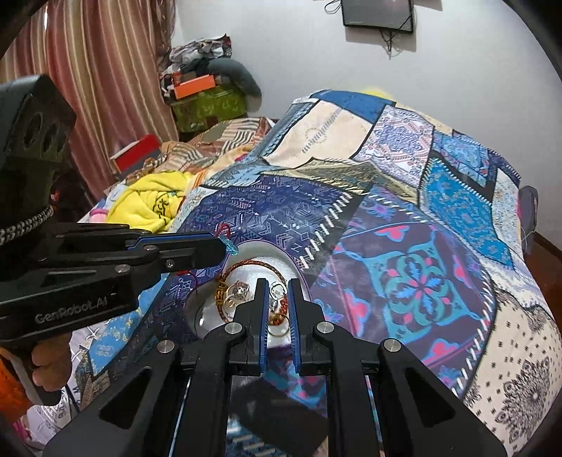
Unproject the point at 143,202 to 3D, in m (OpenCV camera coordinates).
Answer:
(-0.295, -0.069, 0.426)

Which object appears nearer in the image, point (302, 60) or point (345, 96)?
point (345, 96)

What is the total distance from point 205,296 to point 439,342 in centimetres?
20.7

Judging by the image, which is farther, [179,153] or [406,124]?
[179,153]

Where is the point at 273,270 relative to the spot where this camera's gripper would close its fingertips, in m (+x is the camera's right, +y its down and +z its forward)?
(-0.001, -0.005, 0.049)

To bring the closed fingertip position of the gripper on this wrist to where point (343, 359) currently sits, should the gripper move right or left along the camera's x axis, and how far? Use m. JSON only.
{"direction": "right", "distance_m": 0.022}

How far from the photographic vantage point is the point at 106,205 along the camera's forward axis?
0.657 meters

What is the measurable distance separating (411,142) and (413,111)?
0.163 meters

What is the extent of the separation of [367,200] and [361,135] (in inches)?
13.90

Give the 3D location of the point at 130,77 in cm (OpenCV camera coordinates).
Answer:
(-113.6, -122.9, 109.8)

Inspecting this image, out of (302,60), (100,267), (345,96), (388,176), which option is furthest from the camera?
(302,60)

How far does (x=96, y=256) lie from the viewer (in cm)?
7.3

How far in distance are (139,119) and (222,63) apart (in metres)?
0.794

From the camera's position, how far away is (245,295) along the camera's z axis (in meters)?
0.165

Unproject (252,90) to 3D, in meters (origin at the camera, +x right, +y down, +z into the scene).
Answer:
(-0.167, -1.072, 1.381)

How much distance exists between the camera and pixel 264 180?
0.297m

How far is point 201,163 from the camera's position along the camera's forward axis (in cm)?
77.6

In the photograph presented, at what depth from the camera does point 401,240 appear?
0.191 m

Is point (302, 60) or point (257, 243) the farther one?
point (302, 60)

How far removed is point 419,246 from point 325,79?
137.8 centimetres

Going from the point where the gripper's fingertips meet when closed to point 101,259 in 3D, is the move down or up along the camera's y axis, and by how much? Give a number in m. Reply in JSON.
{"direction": "up", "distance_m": 0.025}

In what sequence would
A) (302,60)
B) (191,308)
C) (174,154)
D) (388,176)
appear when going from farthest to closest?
(302,60) > (174,154) > (388,176) > (191,308)

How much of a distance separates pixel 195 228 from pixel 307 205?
0.141 meters

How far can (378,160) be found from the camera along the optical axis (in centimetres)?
43.1

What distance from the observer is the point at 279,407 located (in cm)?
12.2

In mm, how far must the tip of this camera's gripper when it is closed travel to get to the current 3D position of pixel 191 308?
76

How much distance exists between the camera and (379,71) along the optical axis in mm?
888
